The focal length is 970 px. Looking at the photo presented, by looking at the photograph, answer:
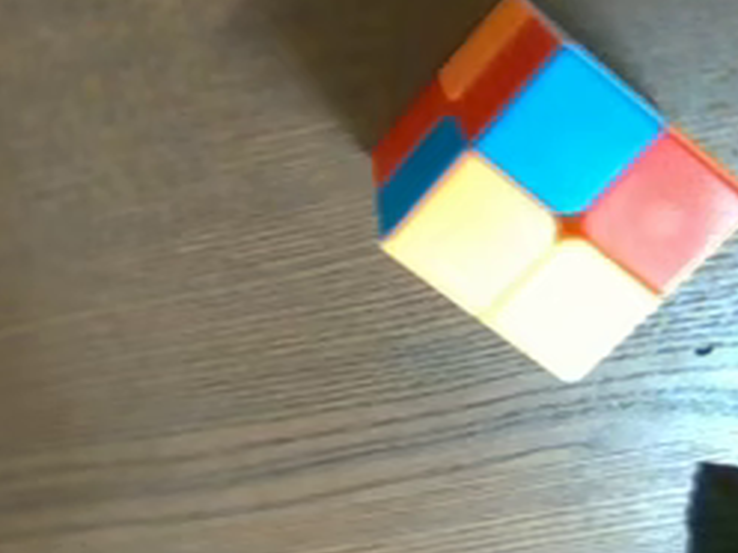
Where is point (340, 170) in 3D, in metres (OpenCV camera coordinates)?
(-0.007, -0.025, 0.228)

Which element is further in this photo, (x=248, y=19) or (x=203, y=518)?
(x=203, y=518)

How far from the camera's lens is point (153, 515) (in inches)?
10.70

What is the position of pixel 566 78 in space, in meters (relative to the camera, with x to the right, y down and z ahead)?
(0.034, -0.034, 0.169)

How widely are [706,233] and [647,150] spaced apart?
21mm

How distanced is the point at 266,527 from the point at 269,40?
13.7 cm

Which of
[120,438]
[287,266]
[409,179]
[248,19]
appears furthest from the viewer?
[120,438]

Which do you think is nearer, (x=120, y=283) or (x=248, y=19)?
(x=248, y=19)

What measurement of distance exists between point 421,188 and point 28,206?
0.10 metres

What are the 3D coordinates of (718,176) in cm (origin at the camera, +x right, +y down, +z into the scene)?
(6.2, -1.8, 17.8)

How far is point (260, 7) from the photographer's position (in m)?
0.21

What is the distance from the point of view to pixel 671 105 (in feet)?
0.73

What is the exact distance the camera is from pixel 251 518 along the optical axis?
0.27m

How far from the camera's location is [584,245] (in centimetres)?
18.3

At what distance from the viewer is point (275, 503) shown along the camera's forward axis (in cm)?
27.1

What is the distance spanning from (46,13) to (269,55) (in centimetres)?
5.2

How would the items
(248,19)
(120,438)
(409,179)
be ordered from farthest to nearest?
(120,438), (248,19), (409,179)

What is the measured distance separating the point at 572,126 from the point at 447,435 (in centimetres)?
11.4

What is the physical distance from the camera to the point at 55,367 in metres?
0.25

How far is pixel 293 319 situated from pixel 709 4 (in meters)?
0.12

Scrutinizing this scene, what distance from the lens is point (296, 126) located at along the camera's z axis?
0.22 m

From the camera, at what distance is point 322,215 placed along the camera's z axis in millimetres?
233

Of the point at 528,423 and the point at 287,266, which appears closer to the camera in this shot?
the point at 287,266
